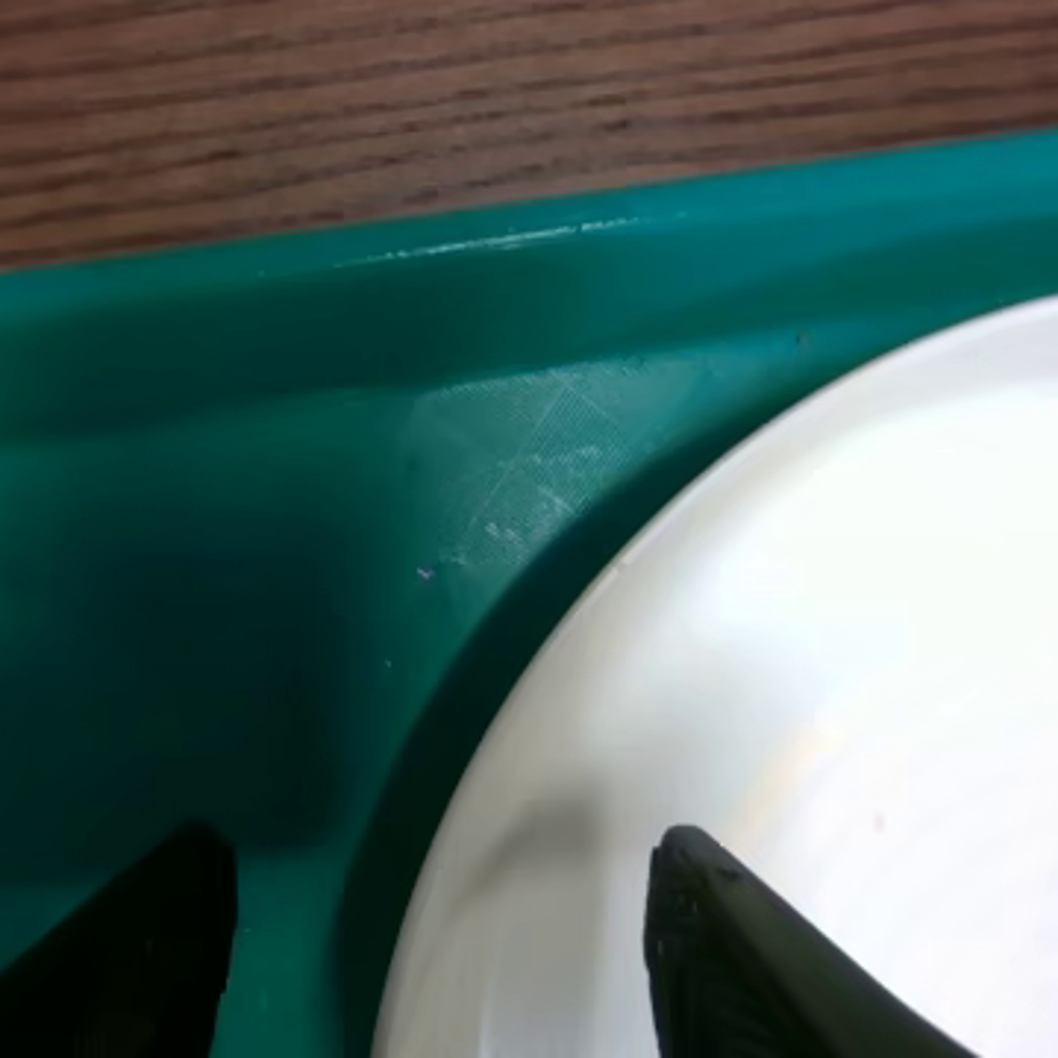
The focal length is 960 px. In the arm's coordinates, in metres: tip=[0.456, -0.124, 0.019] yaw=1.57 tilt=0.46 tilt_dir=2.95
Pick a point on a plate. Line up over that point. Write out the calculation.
Plate: at (971, 650)
Where the gripper would land: (426, 840)
Error right in the image ≈ 0.067 m
Error up in the image ≈ 0.020 m
Image right, in the arm's axes = (cos(yaw), sin(yaw)) = (cos(1.57), sin(1.57)) = (0.001, 1.000)
Image up, in the arm's axes = (-sin(yaw), cos(yaw)) = (-1.000, 0.001)
Move = error right · image right + error up · image up = 0.067 · (0.001, 1.000) + 0.020 · (-1.000, 0.001) = (-0.020, 0.067) m
Target = tip + move = (0.456, -0.124) + (-0.020, 0.067) = (0.436, -0.057) m
Distance to move = √((-0.020)² + 0.067²) = 0.070 m
Lined up before the move (within 0.02 m)? 0.070 ≥ 0.02, so no
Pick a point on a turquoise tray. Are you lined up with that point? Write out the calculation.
Turquoise tray: at (30, 562)
Where the gripper would land: (426, 840)
Error right in the image ≈ -0.048 m
Error up in the image ≈ 0.029 m
Image right, in the arm's axes = (cos(yaw), sin(yaw)) = (cos(1.57), sin(1.57)) = (0.001, 1.000)
Image up, in the arm's axes = (-sin(yaw), cos(yaw)) = (-1.000, 0.001)
Move = error right · image right + error up · image up = -0.048 · (0.001, 1.000) + 0.029 · (-1.000, 0.001) = (-0.029, -0.048) m
Target = tip + move = (0.456, -0.124) + (-0.029, -0.048) = (0.427, -0.172) m
Distance to move = √((-0.029)² + (-0.048)²) = 0.056 m
Lined up (within 0.02 m)? 0.056 ≥ 0.02, so no
